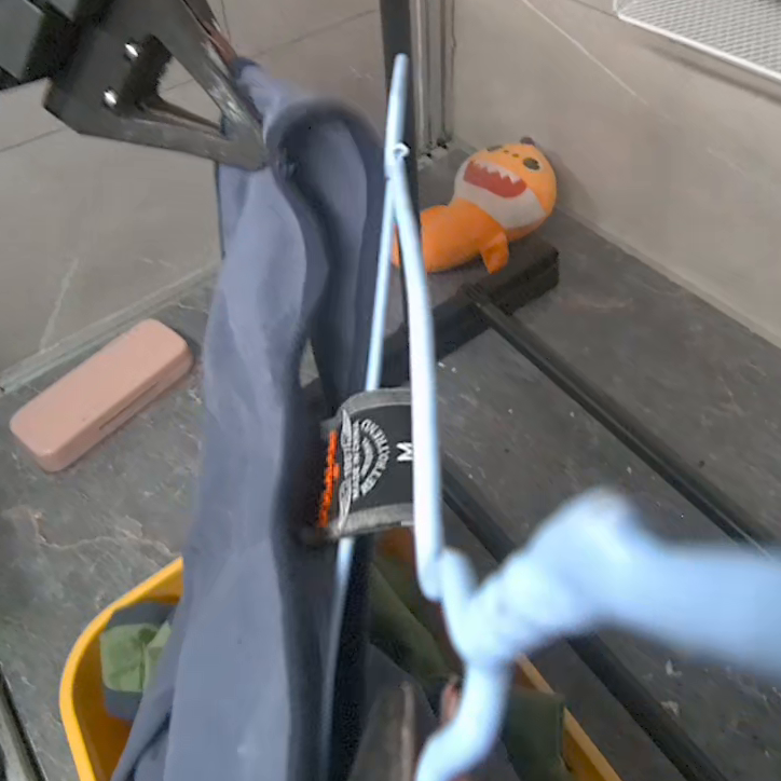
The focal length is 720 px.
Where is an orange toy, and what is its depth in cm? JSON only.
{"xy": [504, 196], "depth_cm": 80.0}
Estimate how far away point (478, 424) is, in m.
0.68
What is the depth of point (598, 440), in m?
0.66
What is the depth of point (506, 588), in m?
0.07
